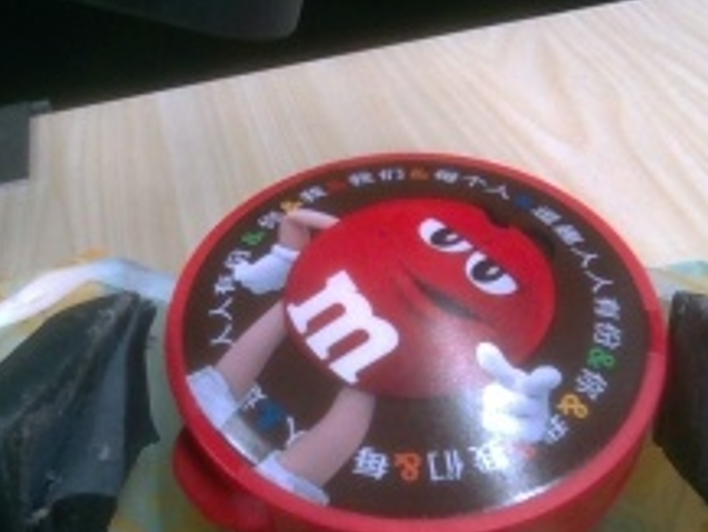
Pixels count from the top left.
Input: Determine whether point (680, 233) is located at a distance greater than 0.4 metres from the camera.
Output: No.
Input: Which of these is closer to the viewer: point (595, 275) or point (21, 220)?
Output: Point (595, 275).
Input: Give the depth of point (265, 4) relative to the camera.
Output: Roughly 0.100 metres.
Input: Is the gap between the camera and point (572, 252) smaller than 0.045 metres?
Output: No.
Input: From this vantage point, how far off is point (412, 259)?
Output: Roughly 0.094 metres.
